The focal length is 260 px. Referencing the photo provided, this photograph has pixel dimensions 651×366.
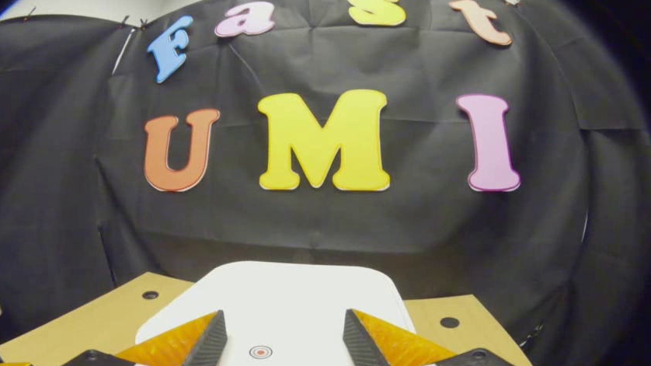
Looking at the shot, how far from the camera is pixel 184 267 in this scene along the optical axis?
679 millimetres

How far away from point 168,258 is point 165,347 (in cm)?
79.4

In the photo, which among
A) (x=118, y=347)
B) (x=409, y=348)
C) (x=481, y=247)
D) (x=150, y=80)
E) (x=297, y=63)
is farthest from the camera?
(x=150, y=80)

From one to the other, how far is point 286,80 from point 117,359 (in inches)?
28.70

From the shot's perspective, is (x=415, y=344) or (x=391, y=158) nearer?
(x=415, y=344)

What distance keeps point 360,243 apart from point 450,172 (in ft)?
1.023

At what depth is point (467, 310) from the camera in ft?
1.699

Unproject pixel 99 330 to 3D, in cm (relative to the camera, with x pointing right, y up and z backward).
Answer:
(-54.3, -40.0, -29.1)

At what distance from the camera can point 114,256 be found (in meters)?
0.682

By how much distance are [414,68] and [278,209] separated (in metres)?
0.597

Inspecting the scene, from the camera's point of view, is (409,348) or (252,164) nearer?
(409,348)

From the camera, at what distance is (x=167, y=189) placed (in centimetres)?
68.1

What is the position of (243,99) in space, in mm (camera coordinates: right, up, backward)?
(-231, 289, -663)

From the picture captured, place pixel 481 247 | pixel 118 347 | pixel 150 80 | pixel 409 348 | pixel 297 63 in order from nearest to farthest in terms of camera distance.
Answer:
pixel 409 348, pixel 118 347, pixel 481 247, pixel 297 63, pixel 150 80

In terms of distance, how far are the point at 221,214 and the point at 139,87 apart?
71.6 centimetres

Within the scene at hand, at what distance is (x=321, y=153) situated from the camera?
0.630m

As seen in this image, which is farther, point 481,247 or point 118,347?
point 481,247

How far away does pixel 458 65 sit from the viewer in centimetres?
56.5

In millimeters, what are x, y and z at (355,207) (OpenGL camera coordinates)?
(77, -70, -618)

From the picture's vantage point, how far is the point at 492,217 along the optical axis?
1.802 feet

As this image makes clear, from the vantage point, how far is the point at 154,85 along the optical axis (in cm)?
71.0

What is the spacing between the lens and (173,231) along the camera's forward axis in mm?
676

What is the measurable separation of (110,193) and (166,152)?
0.348 meters
